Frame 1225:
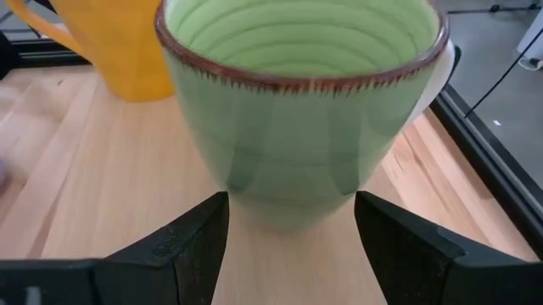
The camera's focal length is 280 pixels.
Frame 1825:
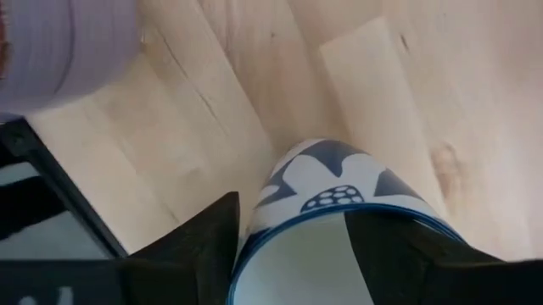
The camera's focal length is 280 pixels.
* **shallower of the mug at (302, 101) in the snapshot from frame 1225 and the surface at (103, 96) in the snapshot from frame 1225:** the mug at (302, 101) in the snapshot from frame 1225
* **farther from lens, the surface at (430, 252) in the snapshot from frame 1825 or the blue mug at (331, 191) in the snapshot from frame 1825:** the blue mug at (331, 191) in the snapshot from frame 1825
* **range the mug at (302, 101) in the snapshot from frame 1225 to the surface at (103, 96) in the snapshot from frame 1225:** 215 millimetres
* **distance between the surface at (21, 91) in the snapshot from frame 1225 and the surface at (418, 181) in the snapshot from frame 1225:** 640 millimetres
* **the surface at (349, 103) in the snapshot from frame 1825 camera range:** 170 millimetres
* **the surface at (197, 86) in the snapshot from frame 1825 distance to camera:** 173 millimetres
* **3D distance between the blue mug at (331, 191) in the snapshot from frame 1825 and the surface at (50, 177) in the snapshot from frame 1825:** 219 millimetres
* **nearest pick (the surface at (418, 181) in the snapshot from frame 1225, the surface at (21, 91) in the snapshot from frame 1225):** the surface at (418, 181) in the snapshot from frame 1225
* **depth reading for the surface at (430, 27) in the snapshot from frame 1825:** 153 millimetres
